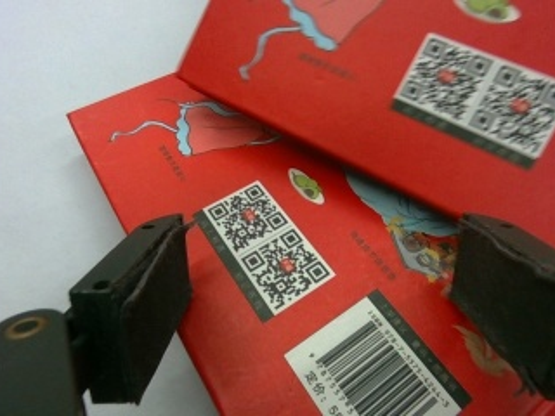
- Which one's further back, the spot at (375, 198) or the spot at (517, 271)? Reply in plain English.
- It would be the spot at (375, 198).
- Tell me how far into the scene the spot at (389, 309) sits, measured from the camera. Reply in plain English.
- Roughly 3.9 in from the viewpoint.
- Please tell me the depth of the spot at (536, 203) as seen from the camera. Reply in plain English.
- Roughly 3.7 in from the viewpoint.
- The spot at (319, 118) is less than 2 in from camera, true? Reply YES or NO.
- NO.
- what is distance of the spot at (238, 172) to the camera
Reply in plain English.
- Somewhere near 5.0 in.
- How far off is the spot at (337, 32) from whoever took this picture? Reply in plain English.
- 4.8 in or so.
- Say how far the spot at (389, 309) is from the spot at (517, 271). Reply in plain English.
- My estimate is 1.5 in.
